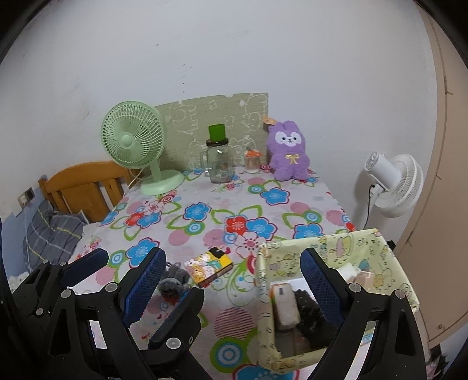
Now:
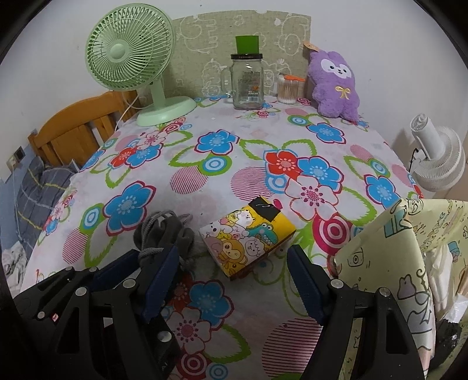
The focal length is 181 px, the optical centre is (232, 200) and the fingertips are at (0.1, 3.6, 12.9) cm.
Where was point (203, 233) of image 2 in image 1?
[185, 264]
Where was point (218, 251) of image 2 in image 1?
[192, 272]
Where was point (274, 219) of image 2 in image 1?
[221, 257]
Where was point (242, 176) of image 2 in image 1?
[210, 235]
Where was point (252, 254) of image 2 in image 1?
[208, 273]
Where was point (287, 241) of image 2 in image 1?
[228, 268]
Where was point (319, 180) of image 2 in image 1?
[258, 234]
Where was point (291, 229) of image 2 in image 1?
[229, 262]
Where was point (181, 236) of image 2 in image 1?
[178, 272]
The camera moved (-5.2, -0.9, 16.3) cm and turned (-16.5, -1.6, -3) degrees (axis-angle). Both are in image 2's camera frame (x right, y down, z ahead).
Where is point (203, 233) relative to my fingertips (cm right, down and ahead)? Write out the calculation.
Same point in image 1: (185, 264)
Lens distortion: too large to triangulate
Depth by eye ~ 15.3 cm
Right of the camera = (x - centre x) * depth / focal length = (203 - 232) * 15.3 / 181 = -2.5 cm
Down from the camera = (y - centre y) * depth / focal length = (233 - 200) * 15.3 / 181 = 2.8 cm
Offset = (right, down, depth) - fingertips = (-2.5, 2.8, 15.3) - (0.1, 3.6, 12.9) = (-2.6, -0.8, 2.4) cm
Is that point where the fingertips would close? no
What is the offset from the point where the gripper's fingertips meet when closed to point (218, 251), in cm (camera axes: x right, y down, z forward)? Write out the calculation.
Same point in image 1: (192, 272)
Lens distortion: too large to triangulate
Depth by eye ~ 14.1 cm
Right of the camera = (x - centre x) * depth / focal length = (218 - 232) * 14.1 / 181 = -1.1 cm
Down from the camera = (y - centre y) * depth / focal length = (251 - 200) * 14.1 / 181 = 4.0 cm
Offset = (right, down, depth) - fingertips = (-1.1, 4.0, 14.1) - (0.1, 3.6, 12.9) = (-1.2, 0.4, 1.2) cm
Is that point where the fingertips would close? maybe
